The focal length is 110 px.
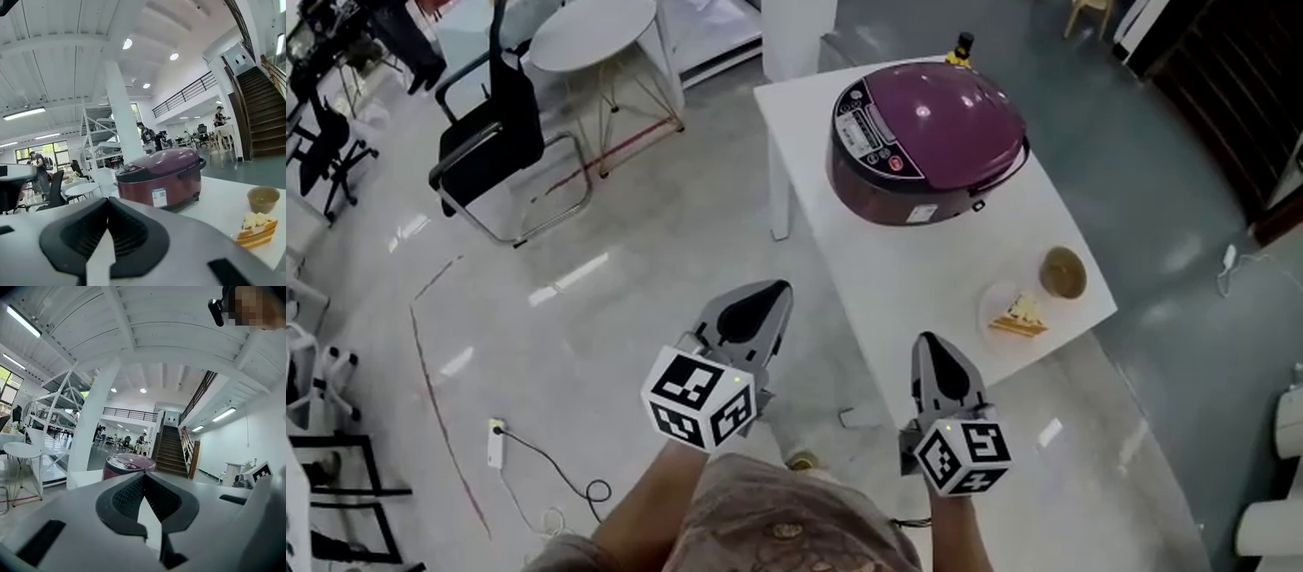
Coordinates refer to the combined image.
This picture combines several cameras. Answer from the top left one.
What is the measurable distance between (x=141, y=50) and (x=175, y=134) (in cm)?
614.4

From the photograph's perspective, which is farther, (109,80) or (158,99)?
(158,99)

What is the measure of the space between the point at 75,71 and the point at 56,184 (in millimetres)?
2256

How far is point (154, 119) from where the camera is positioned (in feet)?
28.348

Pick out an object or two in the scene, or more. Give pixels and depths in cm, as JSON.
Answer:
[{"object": "cooker", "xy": [160, 178], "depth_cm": 34.1}]

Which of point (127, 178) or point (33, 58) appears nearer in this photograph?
point (127, 178)

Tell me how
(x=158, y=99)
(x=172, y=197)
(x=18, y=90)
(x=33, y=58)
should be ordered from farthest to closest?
(x=158, y=99) → (x=18, y=90) → (x=33, y=58) → (x=172, y=197)

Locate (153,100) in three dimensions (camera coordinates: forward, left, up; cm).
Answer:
(884.2, -95.5, 353.5)

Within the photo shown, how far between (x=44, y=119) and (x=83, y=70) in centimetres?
286.6

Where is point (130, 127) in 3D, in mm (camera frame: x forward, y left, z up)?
(1592, 179, 228)

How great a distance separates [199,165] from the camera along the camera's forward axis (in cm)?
41.2

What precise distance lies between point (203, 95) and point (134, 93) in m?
4.496

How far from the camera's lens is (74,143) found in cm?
509.8

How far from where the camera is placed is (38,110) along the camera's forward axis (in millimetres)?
1747

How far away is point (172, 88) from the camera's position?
7252mm

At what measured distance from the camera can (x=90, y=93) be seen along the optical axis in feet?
9.021

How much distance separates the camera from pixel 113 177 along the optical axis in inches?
75.30

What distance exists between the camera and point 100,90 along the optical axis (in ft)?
7.911
